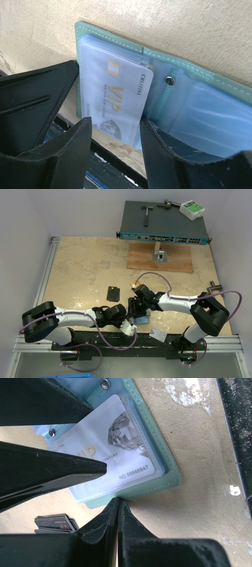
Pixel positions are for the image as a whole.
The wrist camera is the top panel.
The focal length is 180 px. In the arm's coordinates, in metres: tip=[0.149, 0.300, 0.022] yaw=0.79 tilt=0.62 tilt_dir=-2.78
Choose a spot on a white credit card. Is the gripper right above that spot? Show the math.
White credit card: pixel (120, 92)
Spot straight below the gripper: (119, 117)
Offset right in the image ≈ 0.001 m
Offset up in the image ≈ 0.026 m
Image right, in the arm's axes = (cos(yaw), sin(yaw)) = (cos(0.79), sin(0.79)) = (0.704, 0.710)
Image up, in the arm's axes = (-sin(yaw), cos(yaw)) = (-0.710, 0.704)
Move = offset right · image right + offset up · image up = 0.001 · (0.704, 0.710) + 0.026 · (-0.710, 0.704) = (-0.018, 0.019) m
Target = tip + move = (0.149, 0.300) + (-0.018, 0.019) = (0.131, 0.319) m
Distance to move = √((-0.018)² + 0.019²) = 0.026 m
Lined up (within 0.02 m)? 0.026 ≥ 0.02, so no
